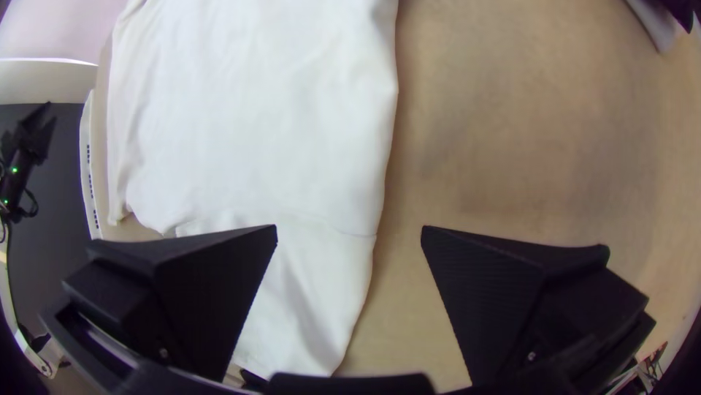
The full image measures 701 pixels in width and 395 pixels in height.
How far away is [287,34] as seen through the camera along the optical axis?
156 mm

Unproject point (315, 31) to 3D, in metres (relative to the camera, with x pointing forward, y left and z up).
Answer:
(0.148, 0.023, 0.091)

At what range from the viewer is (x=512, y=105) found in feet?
0.368

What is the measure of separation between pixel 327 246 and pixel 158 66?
0.295 metres

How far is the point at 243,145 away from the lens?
0.175 m

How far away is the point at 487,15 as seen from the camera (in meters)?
0.110

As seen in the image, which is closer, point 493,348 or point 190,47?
point 493,348

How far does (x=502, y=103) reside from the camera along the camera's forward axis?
0.375 ft

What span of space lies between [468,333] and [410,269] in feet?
0.248

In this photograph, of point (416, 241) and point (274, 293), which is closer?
point (416, 241)

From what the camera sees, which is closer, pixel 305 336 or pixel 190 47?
pixel 305 336

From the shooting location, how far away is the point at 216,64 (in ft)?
0.604

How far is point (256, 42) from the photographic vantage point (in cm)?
16.7

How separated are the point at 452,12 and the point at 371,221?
0.441 ft

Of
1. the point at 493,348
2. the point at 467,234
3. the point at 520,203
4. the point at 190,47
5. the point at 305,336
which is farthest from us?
the point at 190,47

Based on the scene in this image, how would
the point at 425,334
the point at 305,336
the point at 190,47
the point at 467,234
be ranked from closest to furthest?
the point at 467,234 < the point at 425,334 < the point at 305,336 < the point at 190,47

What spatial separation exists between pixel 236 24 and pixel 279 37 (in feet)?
0.187

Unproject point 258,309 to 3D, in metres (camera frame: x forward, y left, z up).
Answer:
(0.188, 0.084, -0.128)

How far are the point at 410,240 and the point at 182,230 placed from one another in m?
0.232

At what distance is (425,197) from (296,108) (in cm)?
9.6

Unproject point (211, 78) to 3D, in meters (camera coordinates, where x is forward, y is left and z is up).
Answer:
(0.187, 0.124, 0.079)

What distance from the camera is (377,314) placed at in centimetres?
14.9

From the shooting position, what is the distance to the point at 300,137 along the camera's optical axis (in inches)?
6.17
